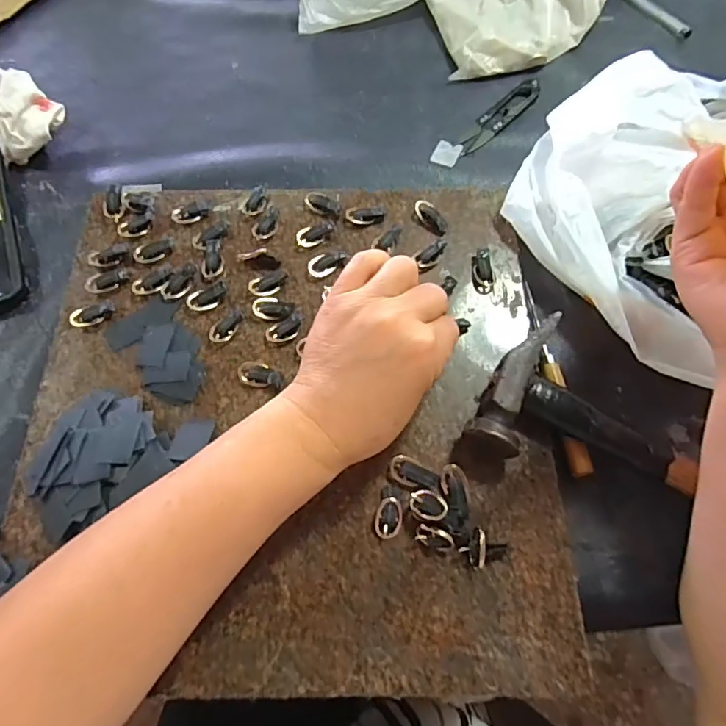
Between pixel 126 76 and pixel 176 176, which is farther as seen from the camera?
pixel 126 76

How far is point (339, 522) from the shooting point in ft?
0.93

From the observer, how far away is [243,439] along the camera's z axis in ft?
0.77

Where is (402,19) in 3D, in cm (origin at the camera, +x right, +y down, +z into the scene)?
(3.8, -33.2, 47.0)

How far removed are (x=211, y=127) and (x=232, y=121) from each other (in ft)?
0.06

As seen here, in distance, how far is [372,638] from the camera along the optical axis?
0.865 feet

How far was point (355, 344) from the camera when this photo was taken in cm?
23.4

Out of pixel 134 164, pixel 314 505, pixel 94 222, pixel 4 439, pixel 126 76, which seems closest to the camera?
pixel 314 505

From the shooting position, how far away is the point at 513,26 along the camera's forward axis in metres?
0.43

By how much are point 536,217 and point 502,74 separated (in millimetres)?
192

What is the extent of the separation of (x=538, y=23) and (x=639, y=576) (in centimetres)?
43.8

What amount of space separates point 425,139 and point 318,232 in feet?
0.45

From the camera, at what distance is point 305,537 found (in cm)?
27.9

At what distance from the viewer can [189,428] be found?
29.6 cm

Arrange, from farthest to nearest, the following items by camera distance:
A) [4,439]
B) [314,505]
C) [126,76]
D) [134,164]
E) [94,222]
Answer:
[126,76], [134,164], [94,222], [4,439], [314,505]

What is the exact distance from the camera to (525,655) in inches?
10.29

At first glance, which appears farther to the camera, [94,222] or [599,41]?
[599,41]

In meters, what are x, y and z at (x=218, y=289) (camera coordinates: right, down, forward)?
(-0.090, -0.047, 0.318)

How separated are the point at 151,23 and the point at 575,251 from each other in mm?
449

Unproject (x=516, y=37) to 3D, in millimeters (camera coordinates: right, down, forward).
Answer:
(132, -280, 421)

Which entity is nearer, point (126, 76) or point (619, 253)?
point (619, 253)

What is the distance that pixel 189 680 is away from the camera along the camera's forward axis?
10.15 inches

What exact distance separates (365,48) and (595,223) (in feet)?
0.92
